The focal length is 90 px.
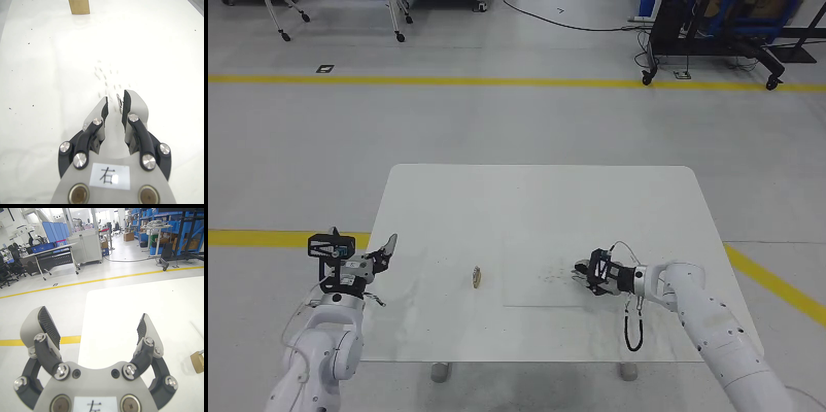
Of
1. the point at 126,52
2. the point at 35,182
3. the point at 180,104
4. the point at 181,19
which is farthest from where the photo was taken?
the point at 181,19

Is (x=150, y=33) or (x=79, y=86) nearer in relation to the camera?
(x=79, y=86)

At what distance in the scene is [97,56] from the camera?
0.598 feet

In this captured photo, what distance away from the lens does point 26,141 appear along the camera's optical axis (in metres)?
0.148

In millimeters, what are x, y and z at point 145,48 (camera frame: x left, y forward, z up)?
(-96, 187, 118)

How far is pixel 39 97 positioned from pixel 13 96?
0.052 meters

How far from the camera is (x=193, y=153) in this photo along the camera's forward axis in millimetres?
133

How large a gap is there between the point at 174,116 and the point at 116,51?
16.7 cm

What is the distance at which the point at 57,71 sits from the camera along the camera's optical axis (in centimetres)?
17.6

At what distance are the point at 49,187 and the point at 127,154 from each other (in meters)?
0.120

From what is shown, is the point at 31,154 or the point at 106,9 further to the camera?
the point at 106,9

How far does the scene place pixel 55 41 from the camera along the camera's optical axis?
0.196 m

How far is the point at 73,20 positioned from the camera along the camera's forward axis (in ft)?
0.699

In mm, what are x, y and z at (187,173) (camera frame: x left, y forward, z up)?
(-132, 126, -113)

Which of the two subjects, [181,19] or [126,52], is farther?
[181,19]

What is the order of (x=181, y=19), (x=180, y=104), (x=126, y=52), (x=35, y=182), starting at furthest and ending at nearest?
(x=181, y=19) > (x=126, y=52) > (x=180, y=104) > (x=35, y=182)

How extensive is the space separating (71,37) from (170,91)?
233 mm

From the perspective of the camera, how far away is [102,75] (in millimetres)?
170

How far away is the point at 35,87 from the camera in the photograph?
170 millimetres

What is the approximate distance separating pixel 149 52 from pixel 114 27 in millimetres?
104

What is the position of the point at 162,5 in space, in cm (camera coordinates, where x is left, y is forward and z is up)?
(-18.6, 23.3, 30.0)

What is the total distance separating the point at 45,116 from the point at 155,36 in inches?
11.31

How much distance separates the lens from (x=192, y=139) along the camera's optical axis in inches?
5.44
